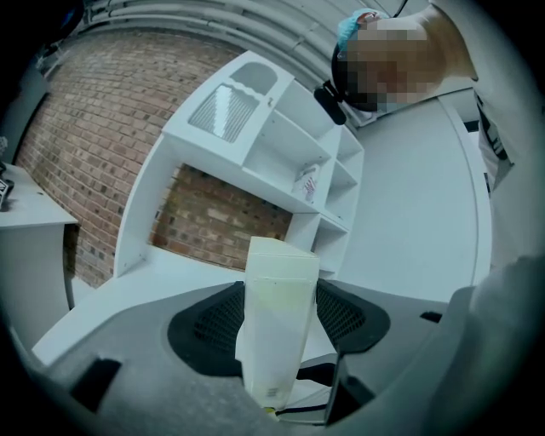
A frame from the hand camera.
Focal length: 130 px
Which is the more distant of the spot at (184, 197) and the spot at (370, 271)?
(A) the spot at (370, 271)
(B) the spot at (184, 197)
A
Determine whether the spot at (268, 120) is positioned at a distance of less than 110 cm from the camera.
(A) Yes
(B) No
A
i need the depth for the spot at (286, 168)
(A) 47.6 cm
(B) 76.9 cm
B
